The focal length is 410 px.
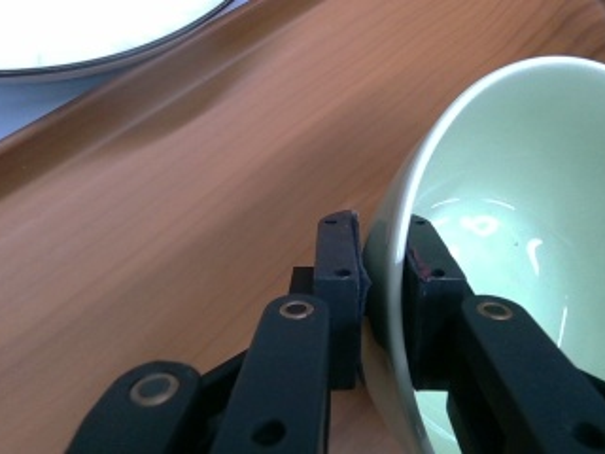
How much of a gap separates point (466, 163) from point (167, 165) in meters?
0.10

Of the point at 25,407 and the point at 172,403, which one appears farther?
the point at 25,407

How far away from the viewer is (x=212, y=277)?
0.13 meters

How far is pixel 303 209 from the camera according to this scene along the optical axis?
14.0 cm

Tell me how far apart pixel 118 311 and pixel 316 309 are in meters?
0.07

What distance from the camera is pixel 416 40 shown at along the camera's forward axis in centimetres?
16.8

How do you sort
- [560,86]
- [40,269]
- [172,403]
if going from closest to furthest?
1. [172,403]
2. [560,86]
3. [40,269]

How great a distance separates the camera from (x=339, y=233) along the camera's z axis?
0.10m

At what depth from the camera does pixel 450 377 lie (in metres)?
0.07

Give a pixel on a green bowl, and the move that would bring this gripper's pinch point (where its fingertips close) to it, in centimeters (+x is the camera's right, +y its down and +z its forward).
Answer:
(384, 284), offset (-0.1, 0.4, -3.3)

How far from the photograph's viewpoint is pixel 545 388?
0.05 metres

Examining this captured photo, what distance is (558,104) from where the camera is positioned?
0.10 metres

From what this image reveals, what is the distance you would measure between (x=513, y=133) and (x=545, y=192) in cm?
3.4

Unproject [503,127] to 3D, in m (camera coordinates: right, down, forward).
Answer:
(0.057, -0.028, 0.113)

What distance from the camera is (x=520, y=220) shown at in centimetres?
14.8

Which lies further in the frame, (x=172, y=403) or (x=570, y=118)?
(x=570, y=118)

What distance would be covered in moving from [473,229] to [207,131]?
0.327 feet

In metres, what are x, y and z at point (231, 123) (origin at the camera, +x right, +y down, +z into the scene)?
(-0.023, -0.034, 0.138)
